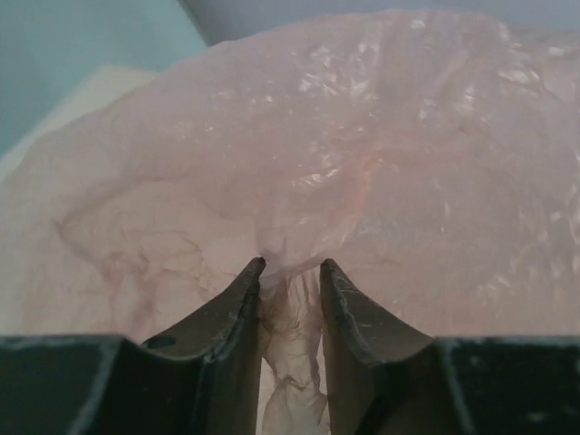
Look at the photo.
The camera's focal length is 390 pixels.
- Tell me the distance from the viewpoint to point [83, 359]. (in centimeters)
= 3.3
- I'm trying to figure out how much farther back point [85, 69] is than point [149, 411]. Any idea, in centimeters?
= 45.0
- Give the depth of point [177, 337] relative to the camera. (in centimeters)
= 7.6
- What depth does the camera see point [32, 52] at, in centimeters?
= 45.5
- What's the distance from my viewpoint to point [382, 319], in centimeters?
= 8.7
